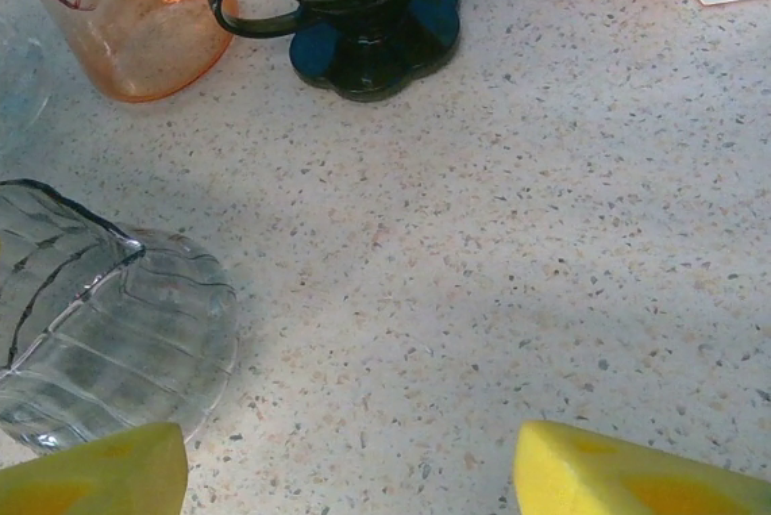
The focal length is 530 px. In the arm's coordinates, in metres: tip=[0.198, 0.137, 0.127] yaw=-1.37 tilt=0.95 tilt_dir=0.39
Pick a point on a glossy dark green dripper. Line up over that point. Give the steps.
Glossy dark green dripper: at (373, 25)
Where the gripper would land: (431, 485)
Error right in the image ≈ -0.008 m
Error up in the image ≈ 0.203 m
Image right, in the arm's axes = (cos(yaw), sin(yaw)) = (cos(-1.37), sin(-1.37)) = (0.199, -0.980)
Image up, in the arm's axes = (-sin(yaw), cos(yaw)) = (0.980, 0.199)
Move = error right * image right + error up * image up = -0.008 * (0.199, -0.980) + 0.203 * (0.980, 0.199) = (0.197, 0.048) m
New position = tip + move = (0.198, 0.137) + (0.197, 0.048) = (0.395, 0.185) m
Length of the move = sqrt(0.197^2 + 0.048^2) = 0.203 m
Lined up to begin with (within 0.02 m)? 0.203 >= 0.02, so no
